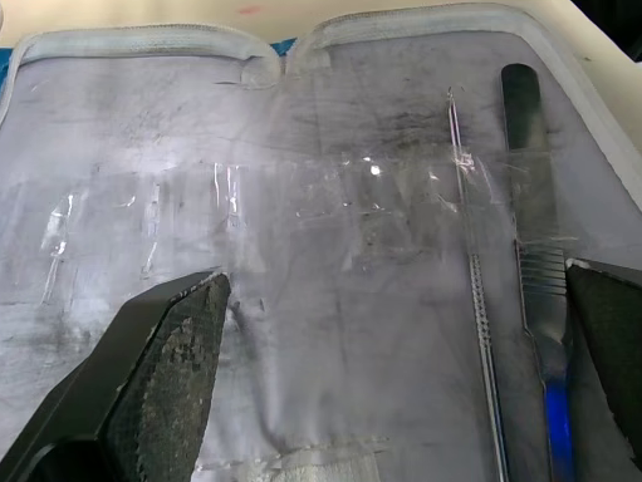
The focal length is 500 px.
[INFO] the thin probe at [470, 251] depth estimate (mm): 109
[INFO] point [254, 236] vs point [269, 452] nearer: point [269, 452]
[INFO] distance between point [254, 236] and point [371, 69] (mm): 67
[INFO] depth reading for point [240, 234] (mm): 119
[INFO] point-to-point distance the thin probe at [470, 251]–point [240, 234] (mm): 54
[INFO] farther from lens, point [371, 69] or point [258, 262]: point [371, 69]
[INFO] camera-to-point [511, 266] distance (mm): 106
